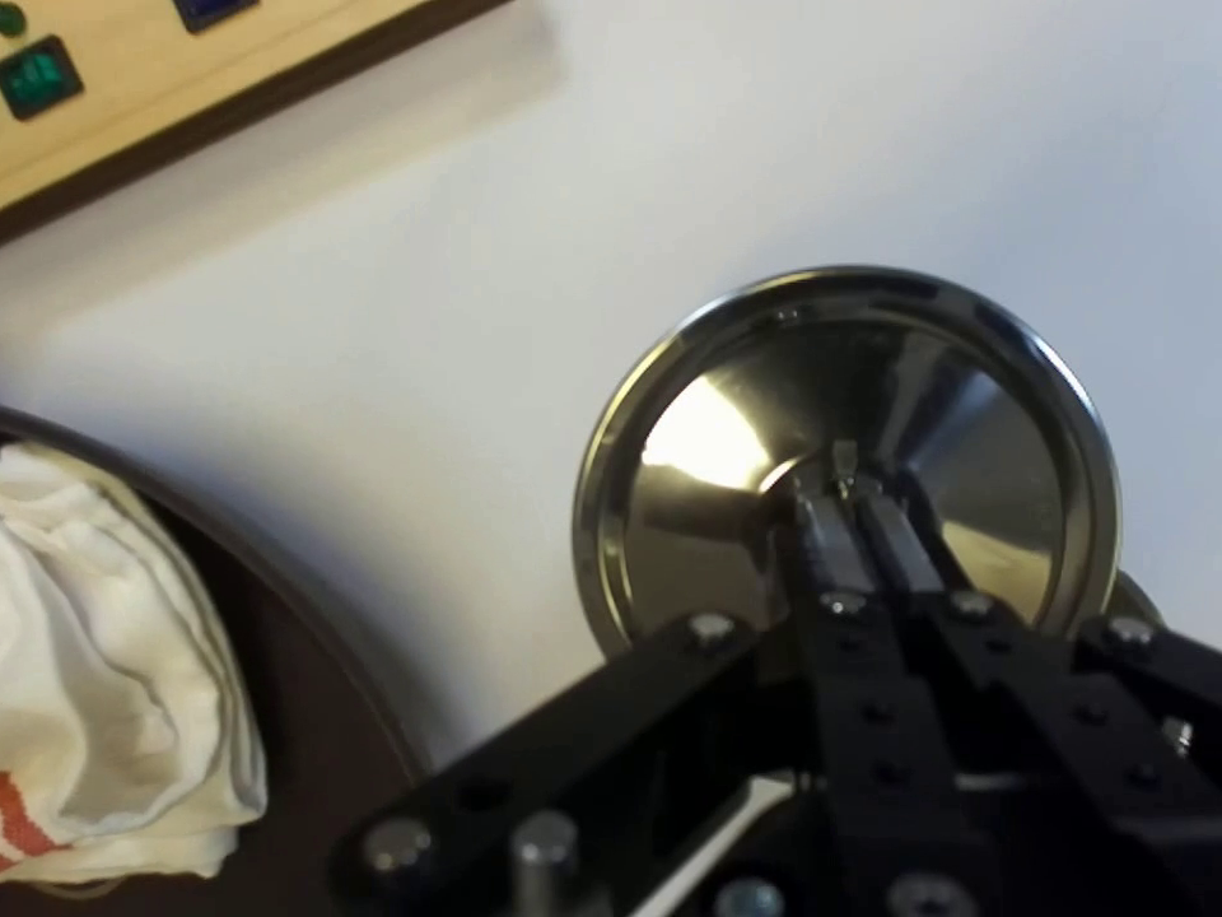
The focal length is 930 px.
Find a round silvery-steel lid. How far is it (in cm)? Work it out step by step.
Pixel: (863, 361)
Endpoints: (583, 465), (1108, 443)
Size in pixels = sqrt((1108 - 583)**2 + (465 - 443)**2) = 525 px
Actual size ~ 10.7 cm
Depth = focal length * actual size / size in pixels = 930 * 10.7 / 525 = 19.0 cm
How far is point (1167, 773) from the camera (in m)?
0.091
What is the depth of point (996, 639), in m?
0.121
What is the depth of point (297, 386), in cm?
29.1
